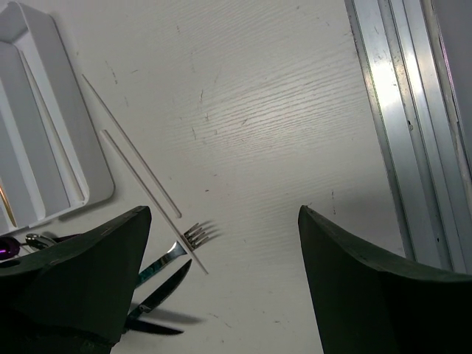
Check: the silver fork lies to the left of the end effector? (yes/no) Yes.
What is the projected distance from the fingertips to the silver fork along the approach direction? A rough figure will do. 9 centimeters.
